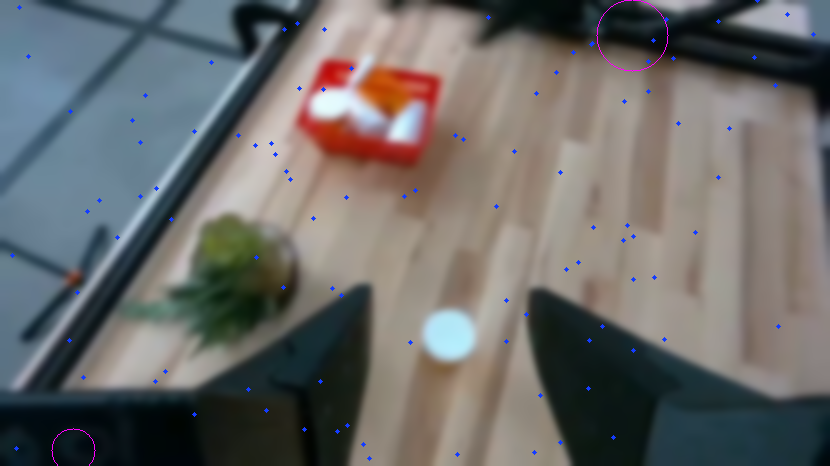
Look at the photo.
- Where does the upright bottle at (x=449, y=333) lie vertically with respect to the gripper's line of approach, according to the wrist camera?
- down: 0.148 m
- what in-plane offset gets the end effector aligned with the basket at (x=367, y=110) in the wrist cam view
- left: 0.070 m; up: 0.027 m
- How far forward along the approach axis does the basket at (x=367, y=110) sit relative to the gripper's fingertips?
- 0.414 m
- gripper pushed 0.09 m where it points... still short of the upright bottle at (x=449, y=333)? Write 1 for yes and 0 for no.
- 1
